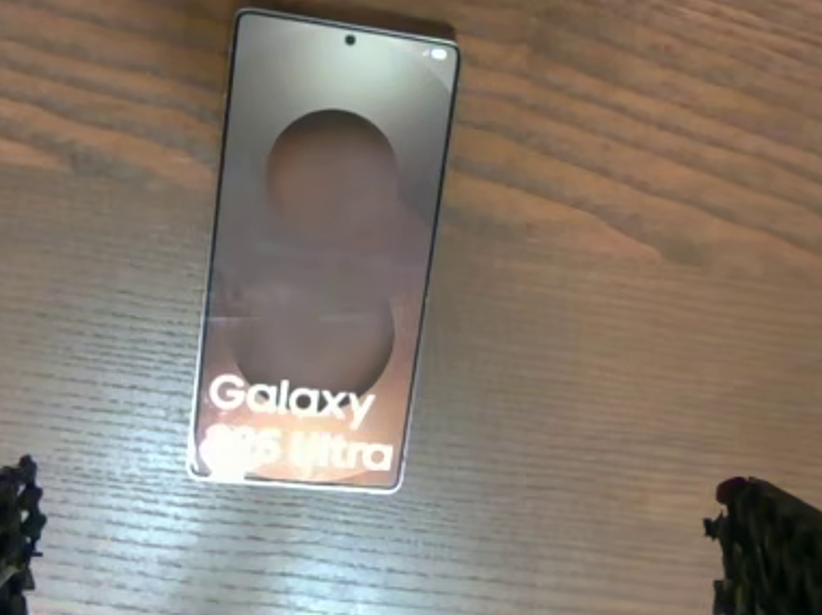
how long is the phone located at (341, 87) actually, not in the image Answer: approx. 16.0 cm
